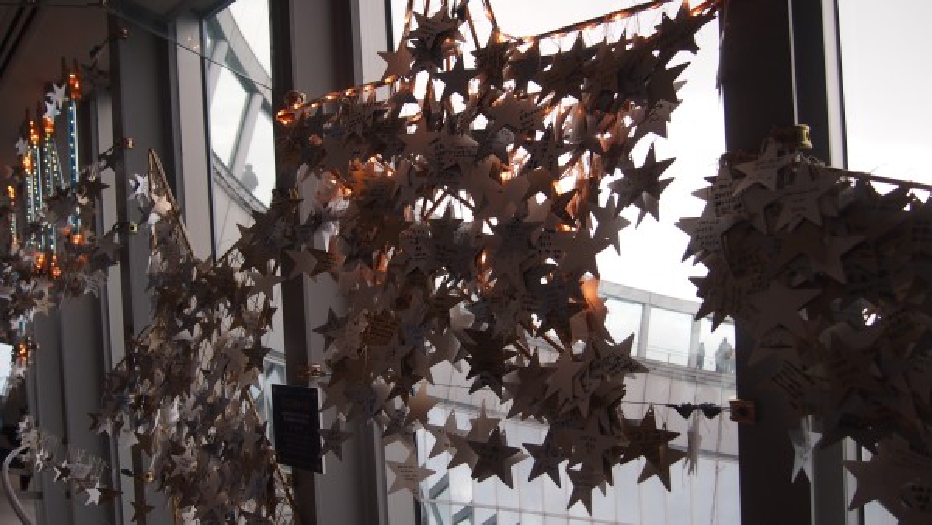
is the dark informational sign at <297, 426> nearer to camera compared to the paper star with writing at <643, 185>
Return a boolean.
false
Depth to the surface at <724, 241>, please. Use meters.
1.98 metres or so.
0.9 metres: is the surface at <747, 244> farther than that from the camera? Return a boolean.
true
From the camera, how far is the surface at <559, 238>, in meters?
It's about 2.18 metres away.
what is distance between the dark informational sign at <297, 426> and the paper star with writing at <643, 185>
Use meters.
Just about 1.03 metres.
